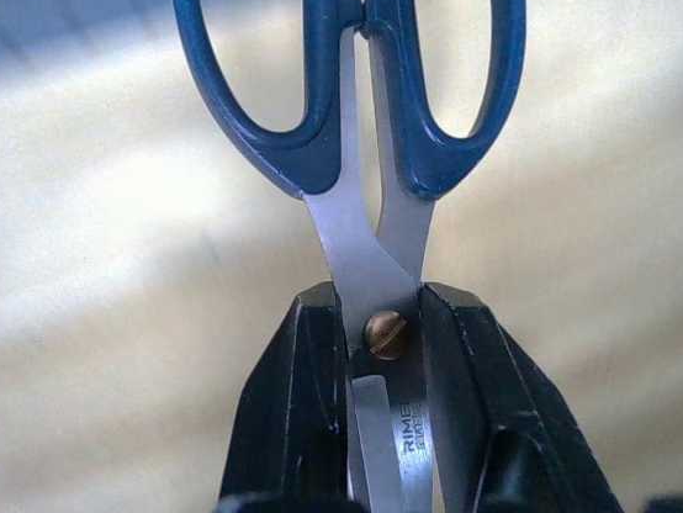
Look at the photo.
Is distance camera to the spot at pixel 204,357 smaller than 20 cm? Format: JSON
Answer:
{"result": true}
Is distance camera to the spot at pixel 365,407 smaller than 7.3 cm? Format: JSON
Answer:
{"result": false}
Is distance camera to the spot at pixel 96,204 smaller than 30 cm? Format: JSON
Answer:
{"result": true}
